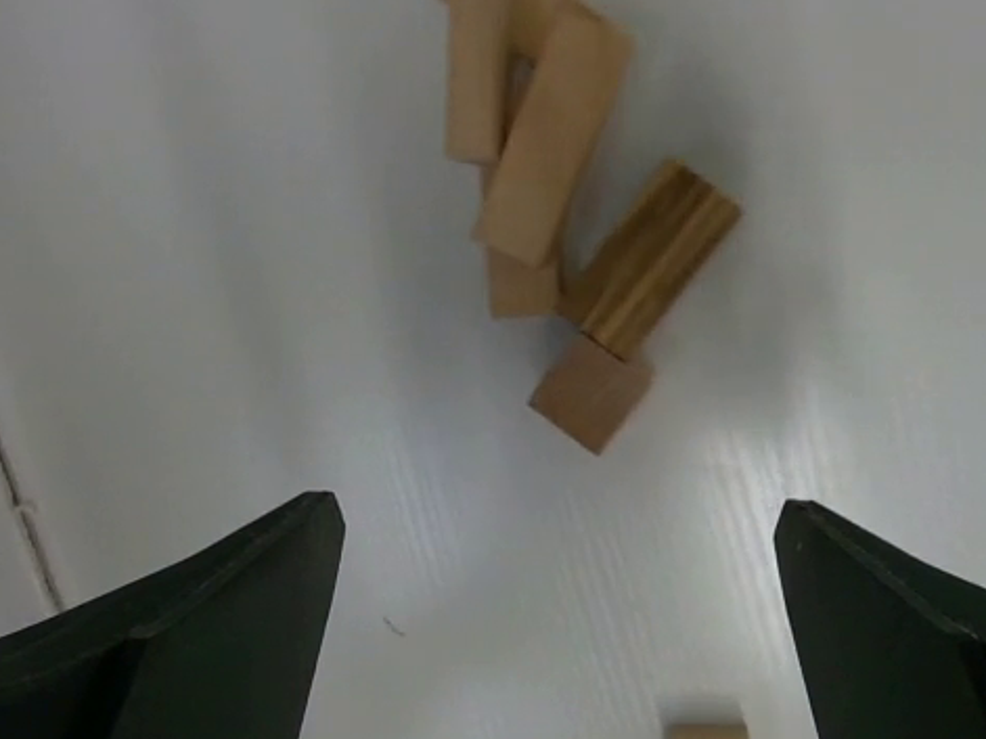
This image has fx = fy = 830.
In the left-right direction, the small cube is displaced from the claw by 1.2 cm to the right.
